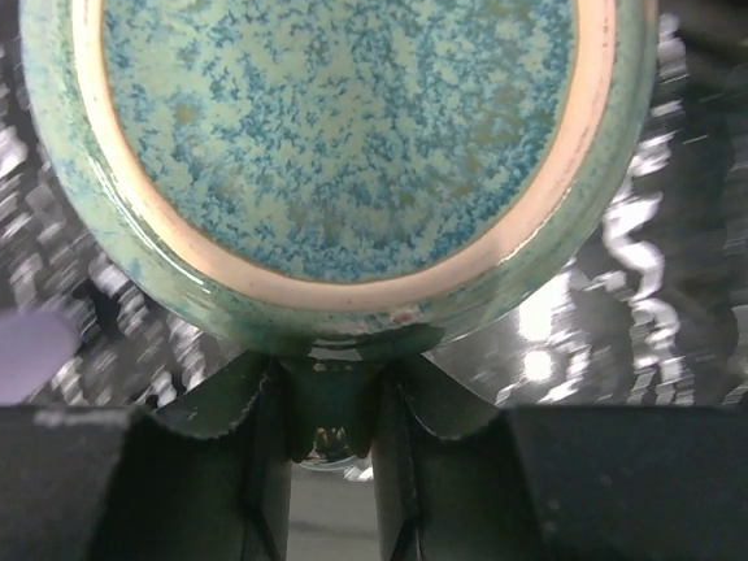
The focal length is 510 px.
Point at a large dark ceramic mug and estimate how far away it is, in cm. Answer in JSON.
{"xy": [348, 142], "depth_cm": 7.2}
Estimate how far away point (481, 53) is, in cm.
7.2
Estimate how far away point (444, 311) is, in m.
0.078
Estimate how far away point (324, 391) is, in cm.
9.4
